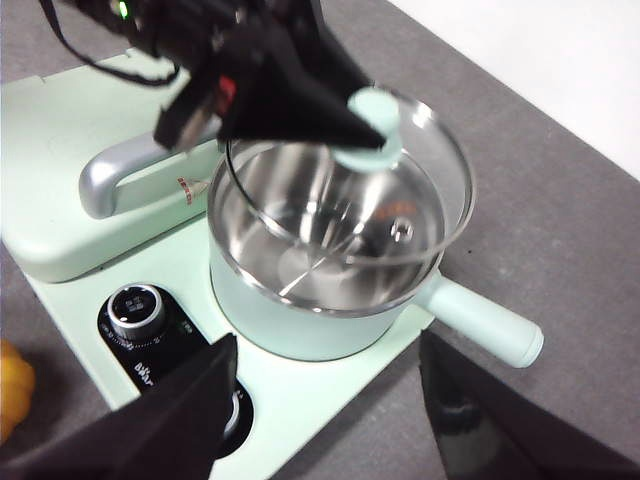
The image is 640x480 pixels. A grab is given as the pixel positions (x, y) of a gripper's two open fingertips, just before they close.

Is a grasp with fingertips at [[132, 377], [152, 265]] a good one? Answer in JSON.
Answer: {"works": true}

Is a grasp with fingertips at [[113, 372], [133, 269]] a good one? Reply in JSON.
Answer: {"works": true}

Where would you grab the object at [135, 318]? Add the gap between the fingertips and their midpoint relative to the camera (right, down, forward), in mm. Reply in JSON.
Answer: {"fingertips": [[130, 365], [140, 275]], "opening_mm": 65, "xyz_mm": [-130, 54, 306]}

